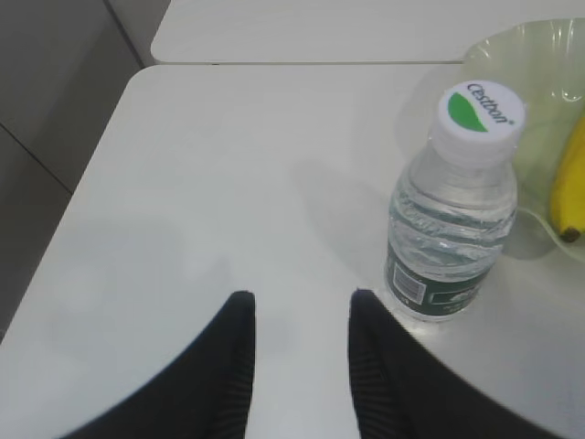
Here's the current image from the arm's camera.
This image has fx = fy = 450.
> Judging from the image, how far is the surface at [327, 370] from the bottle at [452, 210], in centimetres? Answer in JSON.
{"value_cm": 14.9}
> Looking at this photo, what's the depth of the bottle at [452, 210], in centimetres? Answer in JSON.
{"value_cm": 19.8}
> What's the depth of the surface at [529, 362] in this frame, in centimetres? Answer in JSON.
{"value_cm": 28.0}
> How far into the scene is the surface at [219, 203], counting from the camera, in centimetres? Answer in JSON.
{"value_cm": 37.8}
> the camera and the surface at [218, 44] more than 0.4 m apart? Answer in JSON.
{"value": true}
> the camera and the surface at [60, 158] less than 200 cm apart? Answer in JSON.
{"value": true}
